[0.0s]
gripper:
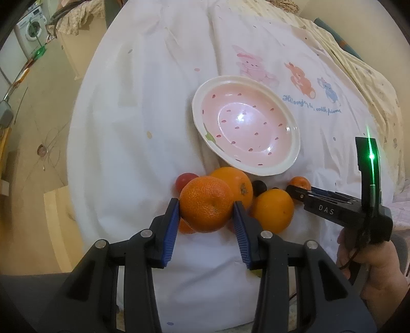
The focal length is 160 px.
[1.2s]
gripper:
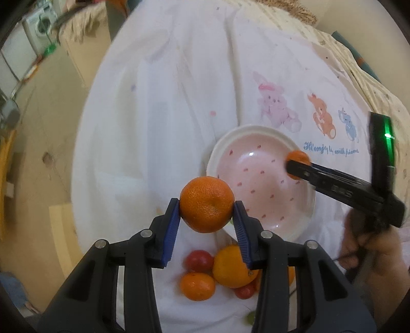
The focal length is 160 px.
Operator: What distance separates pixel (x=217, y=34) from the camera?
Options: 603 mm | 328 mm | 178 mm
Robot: 328 mm
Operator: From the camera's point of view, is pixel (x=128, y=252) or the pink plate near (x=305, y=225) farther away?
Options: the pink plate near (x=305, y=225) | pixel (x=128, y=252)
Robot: the pink plate near (x=305, y=225)
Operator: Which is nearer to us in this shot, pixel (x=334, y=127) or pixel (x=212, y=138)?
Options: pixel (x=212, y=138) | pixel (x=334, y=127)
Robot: pixel (x=212, y=138)
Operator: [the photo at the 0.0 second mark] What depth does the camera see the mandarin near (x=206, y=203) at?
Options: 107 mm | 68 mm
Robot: 107 mm
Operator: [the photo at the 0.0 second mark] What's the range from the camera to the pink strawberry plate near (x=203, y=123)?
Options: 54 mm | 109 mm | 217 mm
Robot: 217 mm
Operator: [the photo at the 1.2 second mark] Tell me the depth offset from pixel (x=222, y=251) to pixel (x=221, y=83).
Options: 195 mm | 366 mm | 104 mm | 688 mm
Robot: 104 mm
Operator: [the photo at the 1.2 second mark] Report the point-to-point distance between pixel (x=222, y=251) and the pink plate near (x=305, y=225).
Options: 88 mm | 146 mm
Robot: 146 mm
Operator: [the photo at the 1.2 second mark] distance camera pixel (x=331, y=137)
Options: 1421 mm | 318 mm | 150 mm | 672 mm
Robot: 318 mm
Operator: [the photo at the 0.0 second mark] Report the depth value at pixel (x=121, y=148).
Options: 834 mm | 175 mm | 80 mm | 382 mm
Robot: 175 mm
